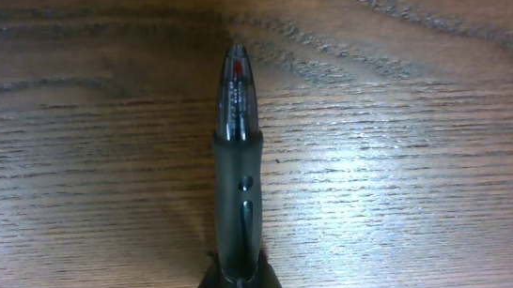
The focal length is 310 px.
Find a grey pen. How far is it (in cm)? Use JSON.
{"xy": [237, 138], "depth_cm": 6.9}
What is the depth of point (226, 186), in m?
0.075
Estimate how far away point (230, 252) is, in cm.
8.2
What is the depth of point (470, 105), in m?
0.076
